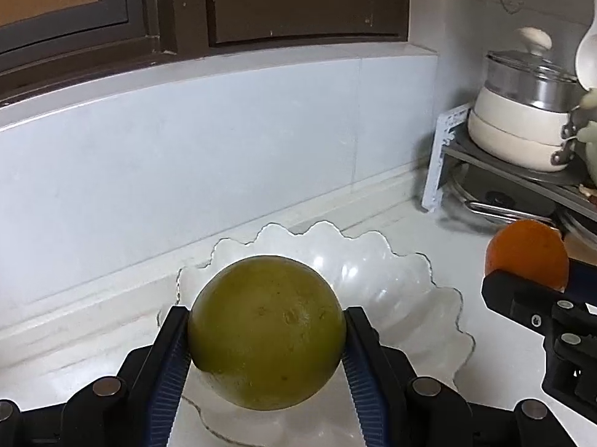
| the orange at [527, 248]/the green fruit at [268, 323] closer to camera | the green fruit |
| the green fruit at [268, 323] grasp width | 0.04 m |
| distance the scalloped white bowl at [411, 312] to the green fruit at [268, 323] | 0.32 m |
